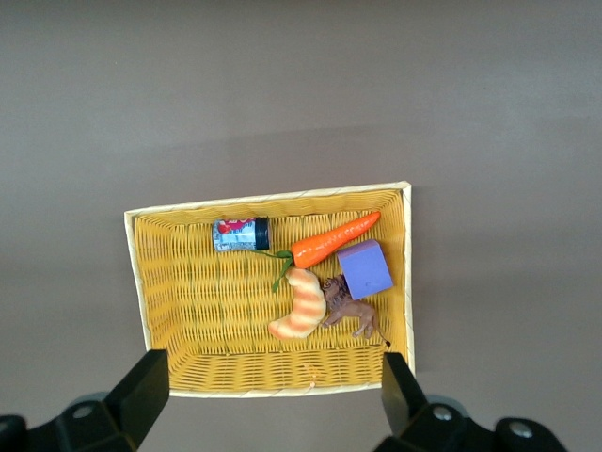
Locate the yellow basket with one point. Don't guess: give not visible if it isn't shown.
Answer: column 179, row 282
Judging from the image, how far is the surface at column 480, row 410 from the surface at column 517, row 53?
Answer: 21.5 in
